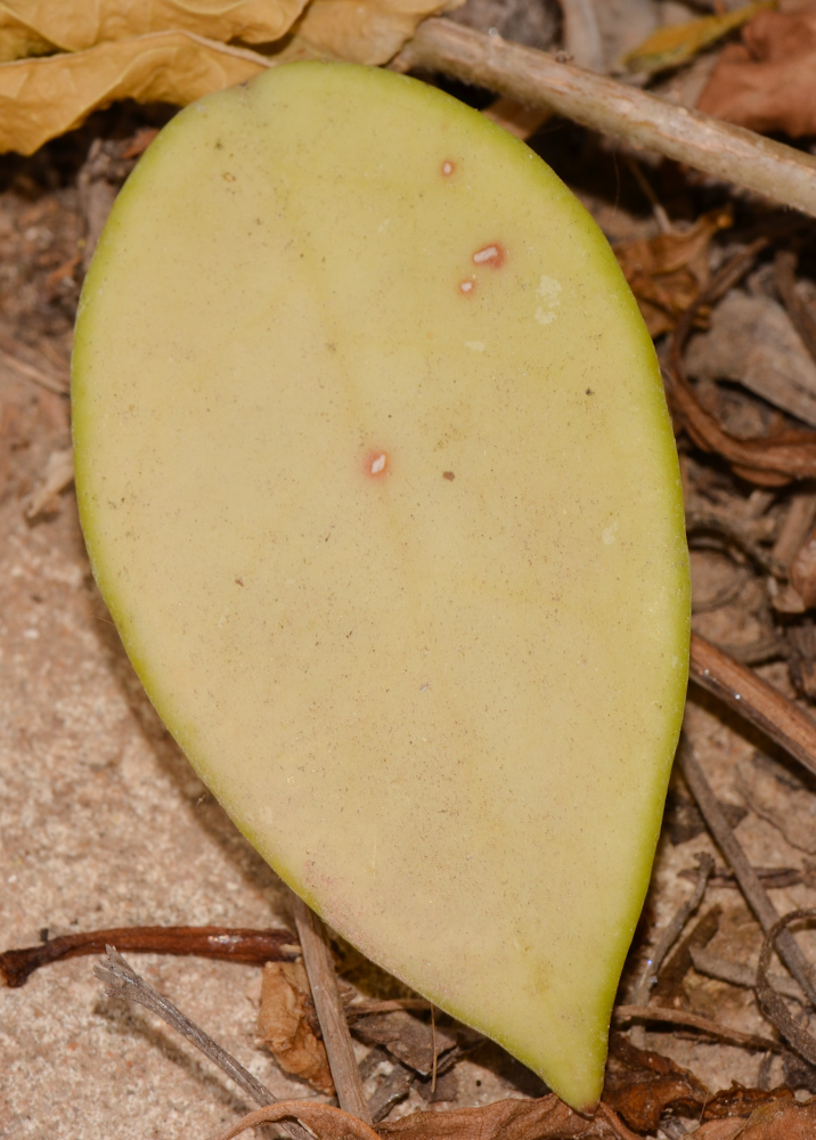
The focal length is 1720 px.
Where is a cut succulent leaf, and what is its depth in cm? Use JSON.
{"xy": [400, 535], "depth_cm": 13.7}
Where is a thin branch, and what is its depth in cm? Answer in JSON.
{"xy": [329, 1011], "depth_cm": 14.2}
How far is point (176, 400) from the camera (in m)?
0.141
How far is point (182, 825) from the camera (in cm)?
15.6
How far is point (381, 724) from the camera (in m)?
0.135
